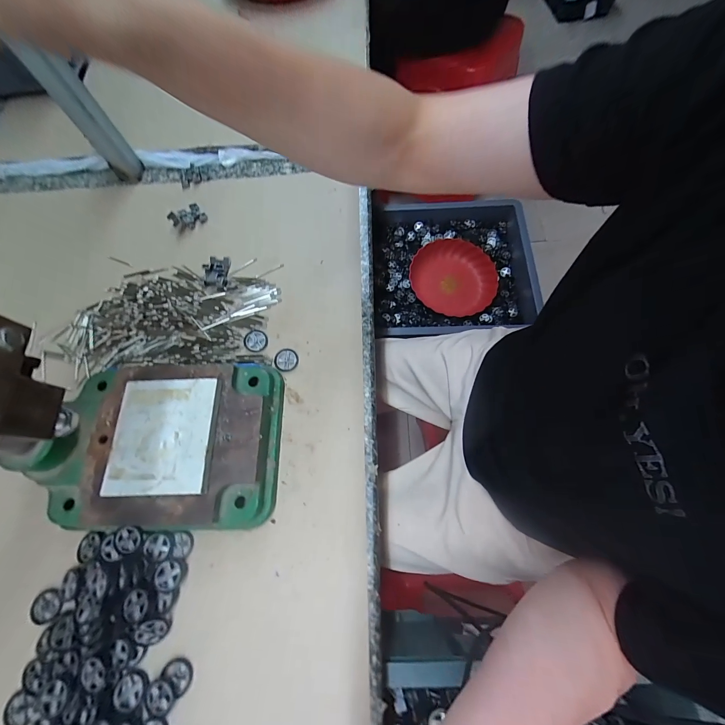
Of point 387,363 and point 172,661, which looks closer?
point 172,661

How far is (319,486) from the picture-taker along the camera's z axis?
12.69 inches

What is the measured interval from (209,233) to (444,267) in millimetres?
658

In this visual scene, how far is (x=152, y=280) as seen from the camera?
41.6 centimetres

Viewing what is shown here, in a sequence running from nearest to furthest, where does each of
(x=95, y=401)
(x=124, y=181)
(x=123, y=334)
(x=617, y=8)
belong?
(x=95, y=401) → (x=123, y=334) → (x=124, y=181) → (x=617, y=8)

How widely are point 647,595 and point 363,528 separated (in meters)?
0.219

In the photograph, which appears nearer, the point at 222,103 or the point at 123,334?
the point at 222,103

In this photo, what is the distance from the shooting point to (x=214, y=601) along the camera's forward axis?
29.4 cm

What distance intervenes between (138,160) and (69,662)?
608mm

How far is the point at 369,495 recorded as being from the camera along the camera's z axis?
0.317 m

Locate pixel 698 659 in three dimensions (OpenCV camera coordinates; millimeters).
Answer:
(199, 176, 185)

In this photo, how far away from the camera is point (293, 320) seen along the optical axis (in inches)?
15.41

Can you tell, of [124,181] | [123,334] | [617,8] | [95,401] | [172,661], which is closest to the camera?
[172,661]

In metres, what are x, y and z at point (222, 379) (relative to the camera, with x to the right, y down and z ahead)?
(-0.144, 0.017, 0.322)

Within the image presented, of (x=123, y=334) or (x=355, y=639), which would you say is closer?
(x=355, y=639)

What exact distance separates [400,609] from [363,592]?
249mm

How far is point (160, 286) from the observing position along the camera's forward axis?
1.345 feet

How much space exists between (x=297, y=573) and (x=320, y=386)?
185 mm

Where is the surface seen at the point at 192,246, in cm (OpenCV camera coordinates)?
(-23.2, -15.8, 42.7)

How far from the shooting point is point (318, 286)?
0.404 meters

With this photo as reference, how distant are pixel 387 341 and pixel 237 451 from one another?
0.384 meters

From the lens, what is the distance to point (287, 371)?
36.5 cm

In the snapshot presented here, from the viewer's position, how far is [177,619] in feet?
0.946
